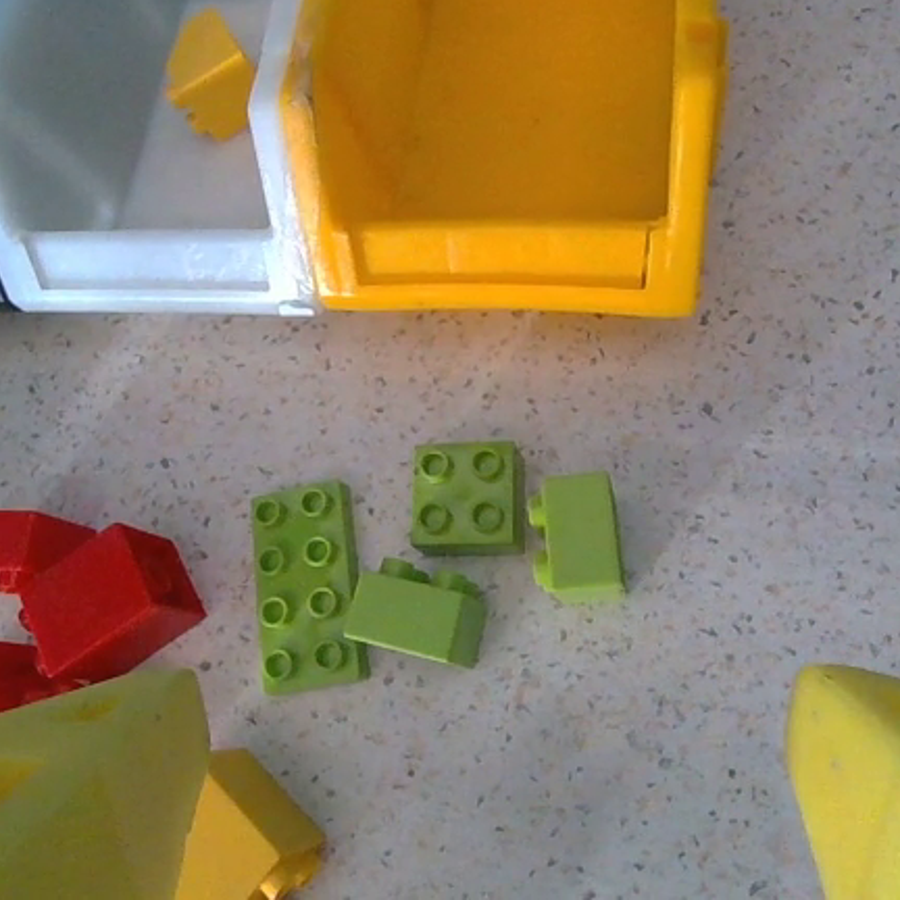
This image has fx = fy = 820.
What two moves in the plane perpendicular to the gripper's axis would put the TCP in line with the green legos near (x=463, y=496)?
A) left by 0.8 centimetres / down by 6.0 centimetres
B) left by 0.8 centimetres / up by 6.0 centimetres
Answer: A
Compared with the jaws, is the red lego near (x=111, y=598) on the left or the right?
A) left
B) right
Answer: A
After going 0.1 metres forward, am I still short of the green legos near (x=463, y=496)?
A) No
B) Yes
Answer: B
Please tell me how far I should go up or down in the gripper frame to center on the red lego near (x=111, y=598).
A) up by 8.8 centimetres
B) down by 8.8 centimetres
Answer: B
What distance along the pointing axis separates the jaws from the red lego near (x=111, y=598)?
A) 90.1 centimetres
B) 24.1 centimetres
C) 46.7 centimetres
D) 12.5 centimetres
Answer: D
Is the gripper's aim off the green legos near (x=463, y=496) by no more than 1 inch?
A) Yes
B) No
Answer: B
